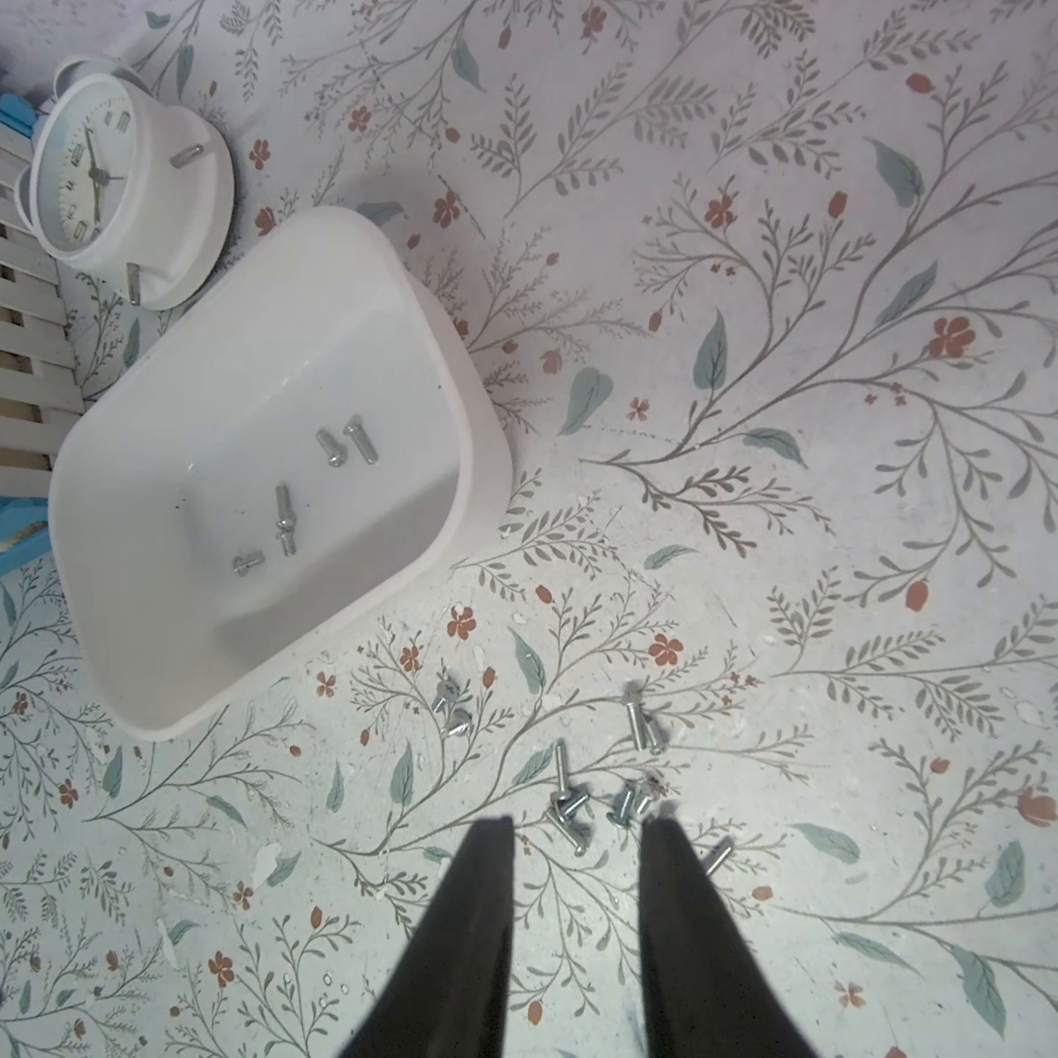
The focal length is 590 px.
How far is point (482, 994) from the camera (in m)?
0.070
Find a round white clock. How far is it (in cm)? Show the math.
Location: (124, 189)
Endpoints: (36, 136), (223, 242)
Apparent size = √((223 - 36)² + (242 - 136)²) = 215 px
Real size ≈ 12.3 cm
Depth = focal length · real size / apparent size = 590 · 12.3 / 215 = 33.8 cm
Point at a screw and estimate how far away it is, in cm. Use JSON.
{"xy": [353, 428], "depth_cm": 32.1}
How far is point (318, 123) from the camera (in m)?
0.345
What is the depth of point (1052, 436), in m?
0.218
